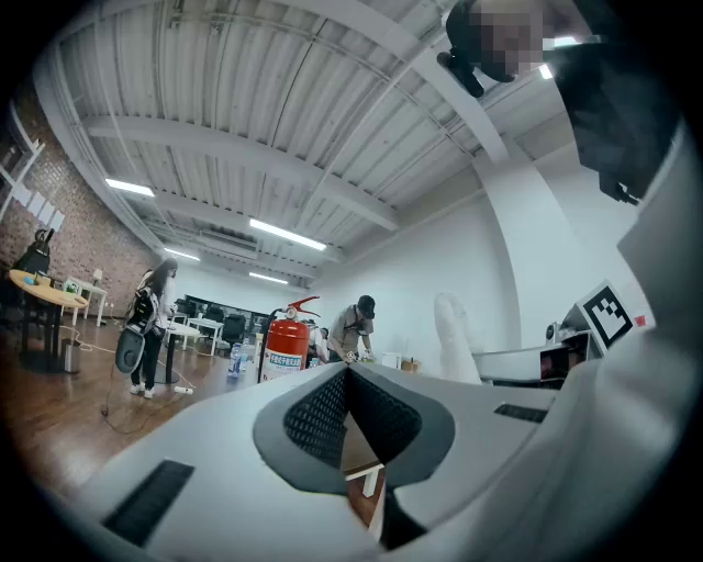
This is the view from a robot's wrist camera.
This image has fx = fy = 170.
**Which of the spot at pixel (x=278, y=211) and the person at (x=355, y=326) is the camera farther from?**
the spot at pixel (x=278, y=211)

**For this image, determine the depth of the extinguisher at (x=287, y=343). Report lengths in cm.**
approx. 43.9 centimeters

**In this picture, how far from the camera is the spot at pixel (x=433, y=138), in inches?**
approx. 54.3 inches

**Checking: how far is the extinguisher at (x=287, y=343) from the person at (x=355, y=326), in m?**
approx. 1.458 meters

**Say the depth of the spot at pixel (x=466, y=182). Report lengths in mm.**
approx. 1630 millimeters

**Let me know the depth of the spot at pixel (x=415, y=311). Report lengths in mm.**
approx. 2115 millimeters

